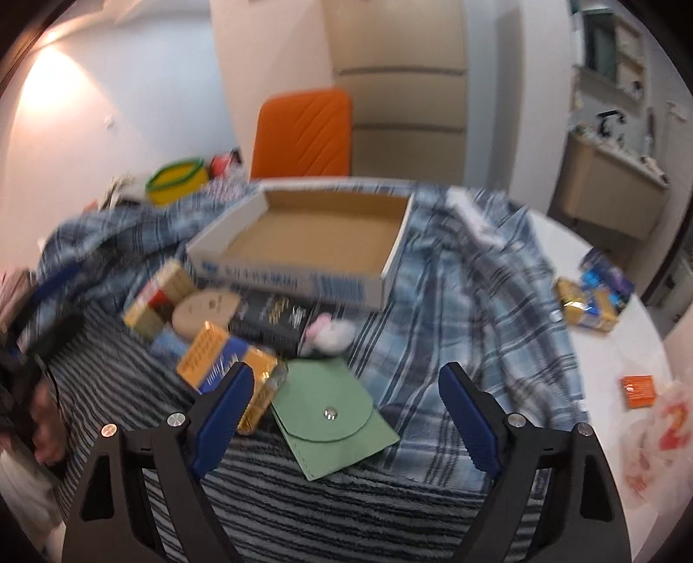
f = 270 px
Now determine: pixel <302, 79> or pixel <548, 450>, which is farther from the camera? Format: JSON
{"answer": "pixel <302, 79>"}
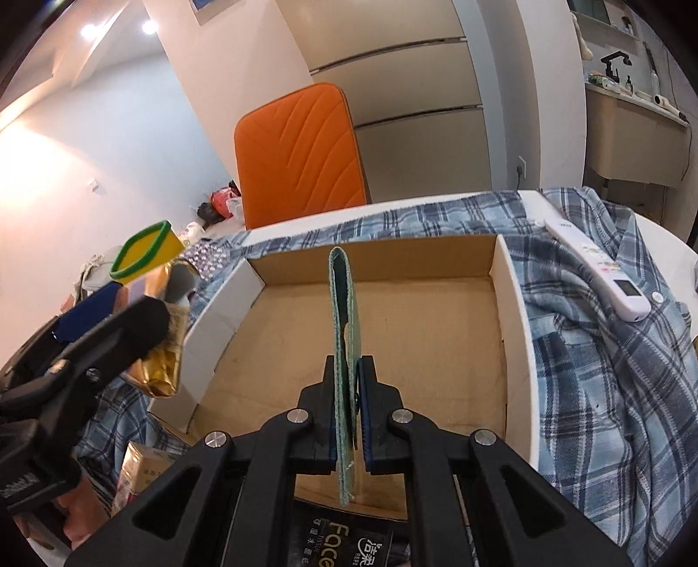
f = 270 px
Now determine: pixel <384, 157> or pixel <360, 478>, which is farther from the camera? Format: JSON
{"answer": "pixel <384, 157>"}
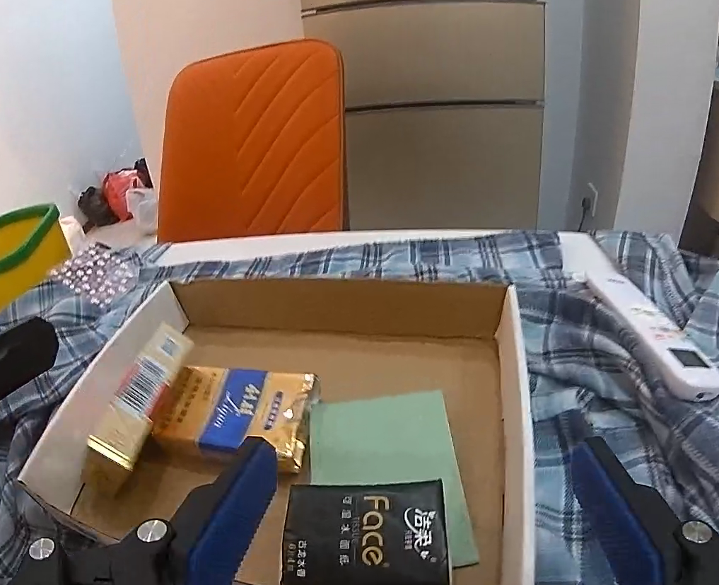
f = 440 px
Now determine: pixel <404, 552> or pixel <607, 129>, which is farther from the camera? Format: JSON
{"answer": "pixel <607, 129>"}
